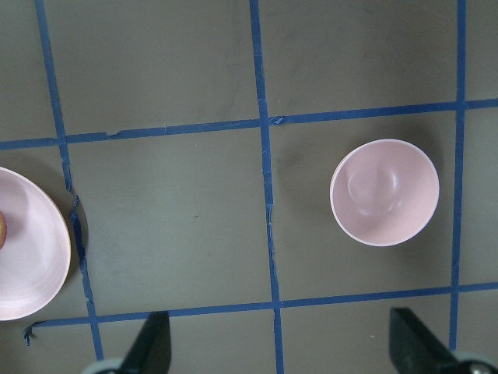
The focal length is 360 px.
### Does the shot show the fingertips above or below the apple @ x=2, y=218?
below

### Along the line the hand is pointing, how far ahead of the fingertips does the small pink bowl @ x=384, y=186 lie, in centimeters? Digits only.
28.1

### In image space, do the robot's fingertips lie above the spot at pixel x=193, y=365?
yes

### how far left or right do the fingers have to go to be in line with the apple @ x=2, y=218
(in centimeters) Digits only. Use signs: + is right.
-31.2

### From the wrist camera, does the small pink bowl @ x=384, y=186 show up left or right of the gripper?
right

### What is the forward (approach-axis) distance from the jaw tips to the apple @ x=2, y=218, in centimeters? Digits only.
26.9

